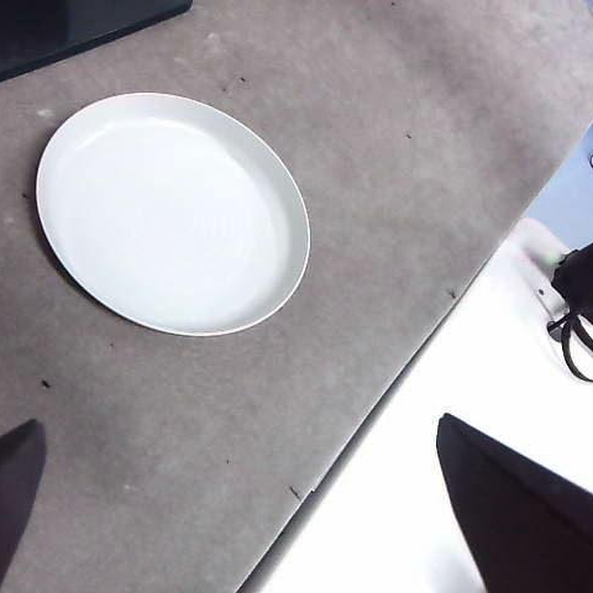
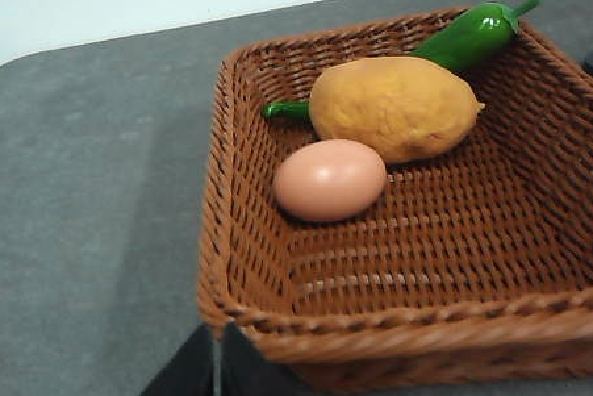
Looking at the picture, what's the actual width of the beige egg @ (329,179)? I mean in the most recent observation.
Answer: I'd put it at 4 cm.
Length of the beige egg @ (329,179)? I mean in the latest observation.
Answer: It's 6 cm long.
